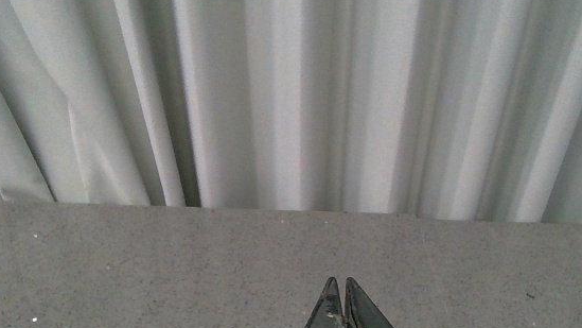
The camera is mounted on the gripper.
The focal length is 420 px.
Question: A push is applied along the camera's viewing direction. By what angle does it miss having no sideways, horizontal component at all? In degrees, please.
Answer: roughly 63 degrees

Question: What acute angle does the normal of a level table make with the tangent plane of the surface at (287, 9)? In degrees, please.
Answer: roughly 1 degree

